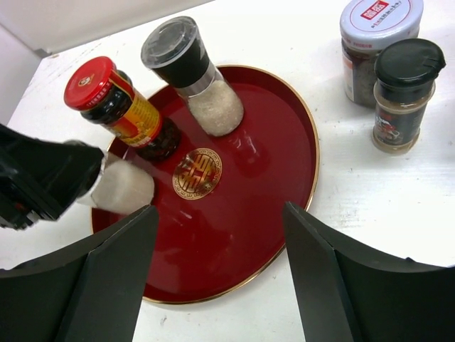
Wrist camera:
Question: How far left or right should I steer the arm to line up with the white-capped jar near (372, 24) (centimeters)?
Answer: 12.3 cm to the right

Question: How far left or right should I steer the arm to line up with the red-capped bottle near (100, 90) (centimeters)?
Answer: 11.9 cm to the left

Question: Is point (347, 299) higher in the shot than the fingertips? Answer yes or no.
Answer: no

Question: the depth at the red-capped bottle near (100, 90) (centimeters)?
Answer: 27.2 cm

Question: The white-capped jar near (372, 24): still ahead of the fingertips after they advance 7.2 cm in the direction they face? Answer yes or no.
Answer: yes

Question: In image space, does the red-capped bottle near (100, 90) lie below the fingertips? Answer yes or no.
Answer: no

